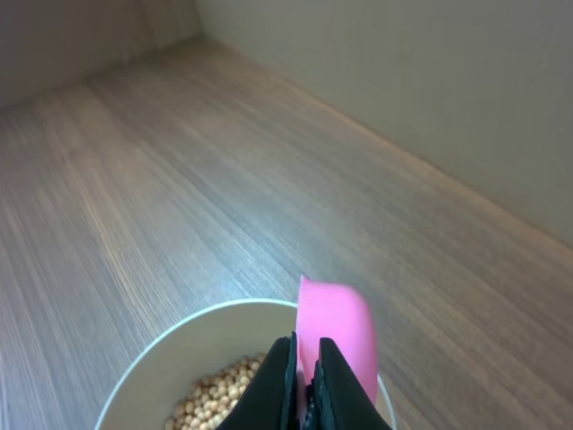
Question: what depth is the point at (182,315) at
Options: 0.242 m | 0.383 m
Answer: 0.383 m

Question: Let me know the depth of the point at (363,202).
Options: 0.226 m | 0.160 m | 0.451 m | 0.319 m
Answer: 0.451 m

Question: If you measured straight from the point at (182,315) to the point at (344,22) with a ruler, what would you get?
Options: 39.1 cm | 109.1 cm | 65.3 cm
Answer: 39.1 cm

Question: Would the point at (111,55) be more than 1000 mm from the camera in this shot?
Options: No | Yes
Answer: No

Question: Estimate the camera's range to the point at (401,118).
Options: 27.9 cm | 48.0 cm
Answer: 48.0 cm

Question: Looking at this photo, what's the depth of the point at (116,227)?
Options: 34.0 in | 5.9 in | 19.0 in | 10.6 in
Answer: 19.0 in

